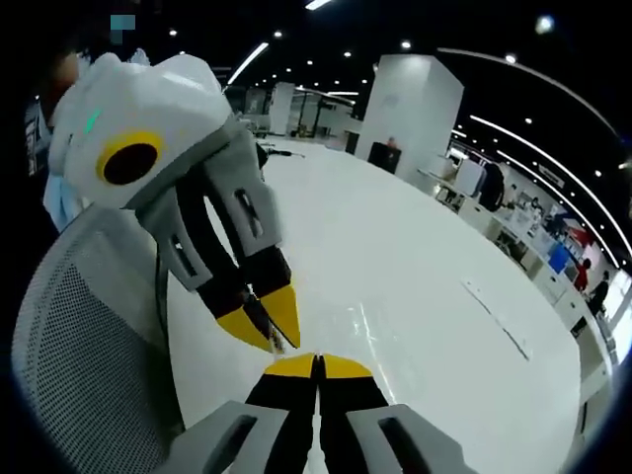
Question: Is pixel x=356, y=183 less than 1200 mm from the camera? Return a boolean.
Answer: true

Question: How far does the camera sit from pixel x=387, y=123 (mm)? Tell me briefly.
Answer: I'd estimate 2173 mm.

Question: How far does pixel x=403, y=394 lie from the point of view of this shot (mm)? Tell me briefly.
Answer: Its depth is about 197 mm.

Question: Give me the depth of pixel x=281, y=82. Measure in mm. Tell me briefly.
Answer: The depth is 4083 mm.

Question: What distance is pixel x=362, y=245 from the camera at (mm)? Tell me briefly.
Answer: 446 mm from the camera.

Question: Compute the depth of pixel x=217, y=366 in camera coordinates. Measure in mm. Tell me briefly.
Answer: About 185 mm from the camera.

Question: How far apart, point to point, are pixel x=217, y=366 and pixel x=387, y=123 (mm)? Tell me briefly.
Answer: About 2817 mm.

